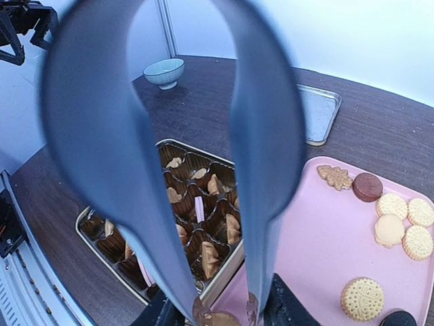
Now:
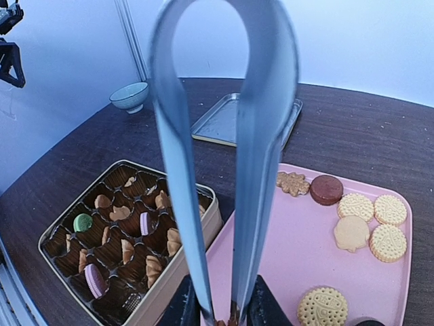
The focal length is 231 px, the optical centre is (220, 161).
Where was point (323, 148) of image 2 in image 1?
[362, 146]
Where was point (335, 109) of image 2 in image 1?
[371, 107]
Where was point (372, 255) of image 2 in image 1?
[405, 252]
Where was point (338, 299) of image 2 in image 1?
[377, 289]
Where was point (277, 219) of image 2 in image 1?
[323, 210]
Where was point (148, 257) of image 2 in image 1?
[204, 243]
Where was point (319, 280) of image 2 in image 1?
[360, 272]
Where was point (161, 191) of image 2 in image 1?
[214, 175]
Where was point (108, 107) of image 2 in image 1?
[138, 81]
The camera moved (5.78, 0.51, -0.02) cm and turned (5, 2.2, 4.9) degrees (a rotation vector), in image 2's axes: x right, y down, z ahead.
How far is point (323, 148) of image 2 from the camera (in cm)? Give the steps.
In image 1: (362, 146)
Lens distortion: too large to triangulate
Depth by eye ≈ 35.6 cm
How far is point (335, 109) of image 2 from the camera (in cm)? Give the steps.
In image 1: (371, 107)
Lens distortion: too large to triangulate
Depth by eye ≈ 44.6 cm
